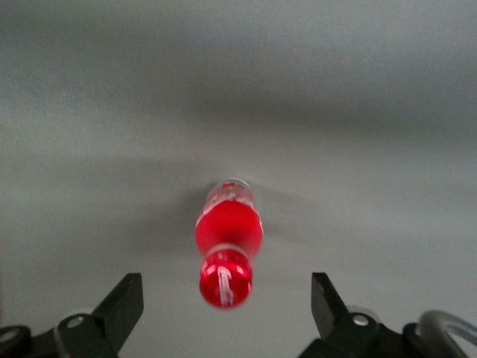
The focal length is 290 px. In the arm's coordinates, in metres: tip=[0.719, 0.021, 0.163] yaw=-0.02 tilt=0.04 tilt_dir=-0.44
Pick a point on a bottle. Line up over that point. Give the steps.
Bottle: pixel (227, 227)
Spot straight below the gripper: (223, 278)
Error right in the picture: about 0.003 m
Error up in the picture: about 0.019 m
Picture right, in the arm's axes = (cos(yaw), sin(yaw)) = (cos(-0.02), sin(-0.02)) = (1.000, -0.020)
Picture up, in the arm's axes = (-sin(yaw), cos(yaw)) = (0.020, 1.000)
Move = error right * picture right + error up * picture up = 0.003 * (1.000, -0.020) + 0.019 * (0.020, 1.000) = (0.003, 0.019) m
Target = tip + move = (0.719, 0.021) + (0.003, 0.019) = (0.722, 0.040) m
Distance to move = sqrt(0.003^2 + 0.019^2) = 0.019 m
Already lined up (within 0.02 m)? 0.019 < 0.02, so yes
